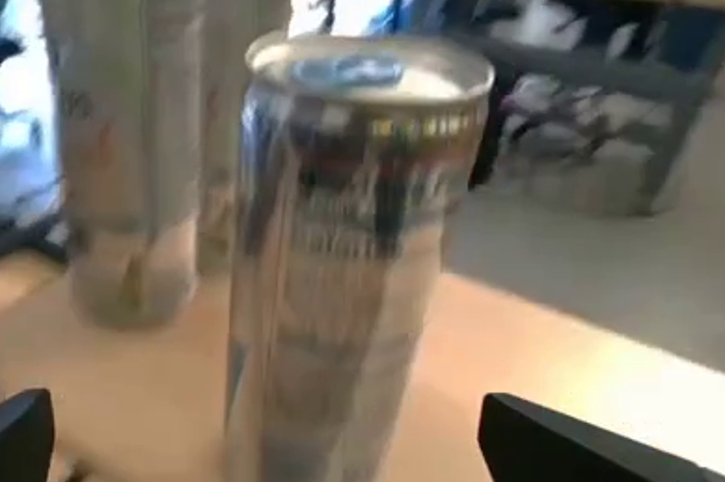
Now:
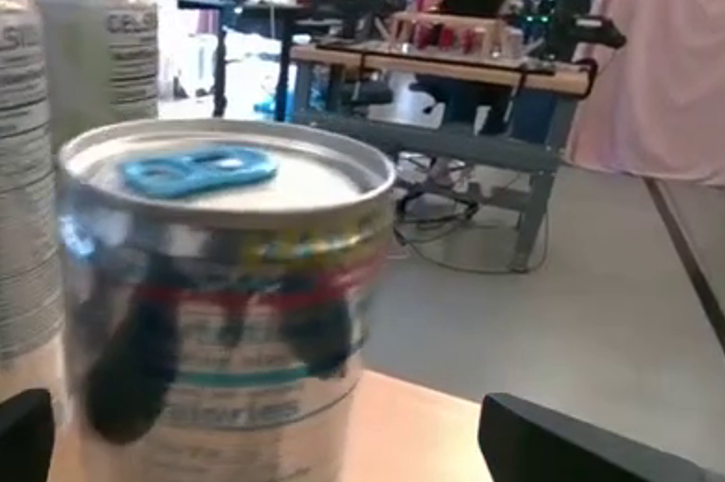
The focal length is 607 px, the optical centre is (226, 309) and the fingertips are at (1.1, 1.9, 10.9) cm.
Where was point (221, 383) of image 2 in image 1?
[352, 228]
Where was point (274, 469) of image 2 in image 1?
[381, 298]
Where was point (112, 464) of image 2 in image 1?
[260, 285]
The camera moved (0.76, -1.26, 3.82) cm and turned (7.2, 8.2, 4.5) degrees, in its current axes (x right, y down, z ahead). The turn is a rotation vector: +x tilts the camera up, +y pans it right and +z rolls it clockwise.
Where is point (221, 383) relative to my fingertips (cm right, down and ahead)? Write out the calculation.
Same point in image 1: (352, 228)
Lens distortion: small
Corrected for the turn = (352, 228) rotated by (-7.2, -8.2, -4.5) degrees = (259, 300)
Parallax in y = 300 - 383 = -83 px
Pixels from centre = 300 - 309 = -9 px
Depth = (focal length * move down - pixels from centre * move ahead) / parallax = (607 * (-1.26) - (-9) * 3.82) / (-83) = (-764.82 - (-34.38)) / (-83) = -730.44 / (-83) = 8.8 cm
Right of the camera = (x - centre x) * depth / focal length = (221 - 226) * 8.8 / 607 = -0.1 cm
Down from the camera = (y - centre y) * depth / focal length = (383 - 309) * 8.8 / 607 = 1.1 cm
From the fingertips = (right, down, depth) - fingertips = (-0.1, 1.1, 8.8) - (1.1, 1.9, 10.9) = (-1.2, -0.8, -2.1) cm
Between the fingers? maybe
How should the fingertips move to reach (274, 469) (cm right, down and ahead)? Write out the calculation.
Same point in image 1: (381, 298)
Lens distortion: small
Corrected for the turn = (381, 298) rotated by (-7.2, -8.2, -4.5) degrees = (293, 365)
Parallax in y = 365 - 469 = -104 px
Pixels from centre = 365 - 309 = 56 px
Depth = (focal length * move down - pixels from centre * move ahead) / parallax = (607 * (-1.26) - 56 * 3.82) / (-104) = (-764.82 - 213.92) / (-104) = -978.74 / (-104) = 9.4 cm
Right of the camera = (x - centre x) * depth / focal length = (274 - 226) * 9.4 / 607 = 0.7 cm
Down from the camera = (y - centre y) * depth / focal length = (469 - 309) * 9.4 / 607 = 2.5 cm
From the fingertips = (right, down, depth) - fingertips = (0.7, 2.5, 9.4) - (1.1, 1.9, 10.9) = (-0.4, 0.6, -1.5) cm
Between the fingers? yes
